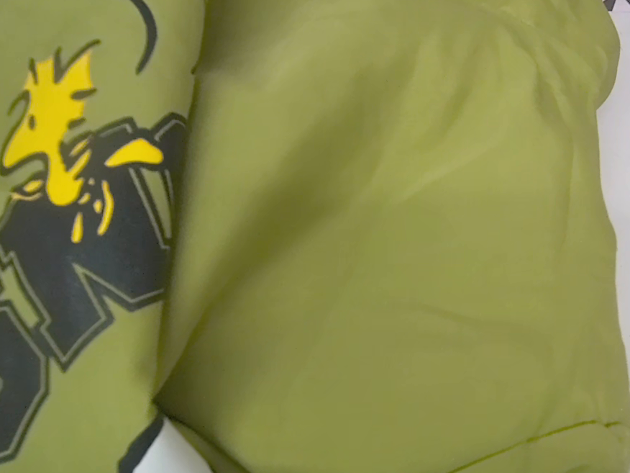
The range from the camera to the point at (x=445, y=458) is one hundred twenty-five millimetres.
Comparing the point at (x=95, y=191) and the point at (x=262, y=5), the smaller distance from the camera belongs to the point at (x=95, y=191).
The camera sees the point at (x=83, y=127) at a depth of one hundred forty-two millimetres.
Of the pair the point at (x=590, y=199) and the point at (x=342, y=401), the one farther out is the point at (x=590, y=199).
The actual distance between the point at (x=262, y=5) and the point at (x=95, y=191) is close to eighty-nine millimetres.
The point at (x=516, y=251) appears at a camera distance of one hundred fifty-one millimetres.
Measured in 3D, the distance from the point at (x=516, y=251) to the point at (x=342, y=401) is seventy-two millimetres.
